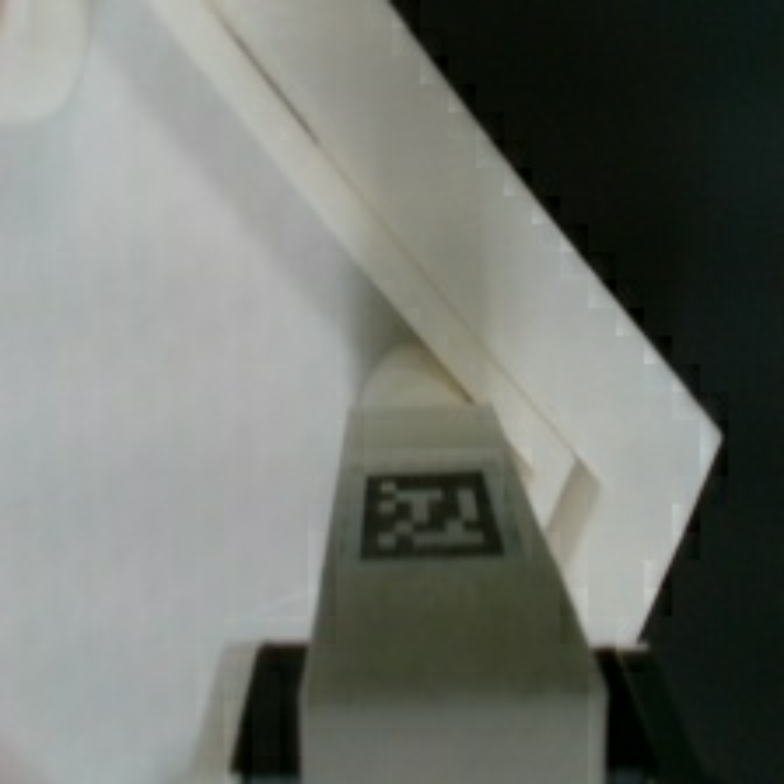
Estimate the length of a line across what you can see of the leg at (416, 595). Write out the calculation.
Actual span ≈ 3.1 cm
Edge pixels: (323, 595), (568, 595)
Span in pixels = 568 − 323 = 245 px
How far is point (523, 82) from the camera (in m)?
0.14
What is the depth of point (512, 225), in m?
0.12
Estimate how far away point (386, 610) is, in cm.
6.7
